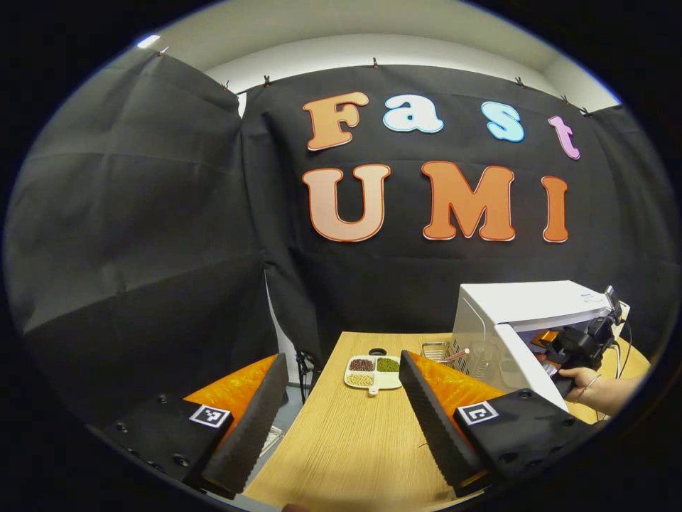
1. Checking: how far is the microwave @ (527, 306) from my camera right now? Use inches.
Approximately 13.7 inches
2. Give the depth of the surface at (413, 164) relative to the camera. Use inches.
Approximately 28.2 inches
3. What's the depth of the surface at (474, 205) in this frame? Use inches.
Approximately 26.7 inches
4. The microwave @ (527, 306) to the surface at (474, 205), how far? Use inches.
Approximately 18.4 inches
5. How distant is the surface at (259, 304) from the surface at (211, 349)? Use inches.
Approximately 12.8 inches
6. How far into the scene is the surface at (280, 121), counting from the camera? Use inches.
Approximately 32.9 inches
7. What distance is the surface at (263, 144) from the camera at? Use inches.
Approximately 34.9 inches
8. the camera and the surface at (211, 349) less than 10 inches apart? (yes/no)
No
